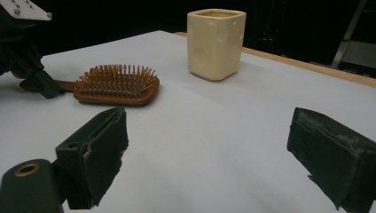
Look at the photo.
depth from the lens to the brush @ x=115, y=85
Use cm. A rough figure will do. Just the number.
30

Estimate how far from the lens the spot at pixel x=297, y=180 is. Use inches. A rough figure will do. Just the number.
7

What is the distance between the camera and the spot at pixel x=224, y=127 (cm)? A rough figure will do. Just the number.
25

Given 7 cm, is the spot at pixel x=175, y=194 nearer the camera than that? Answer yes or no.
no

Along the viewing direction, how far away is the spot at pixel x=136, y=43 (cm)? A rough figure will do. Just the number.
56

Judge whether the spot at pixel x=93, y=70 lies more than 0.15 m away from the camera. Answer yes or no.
yes

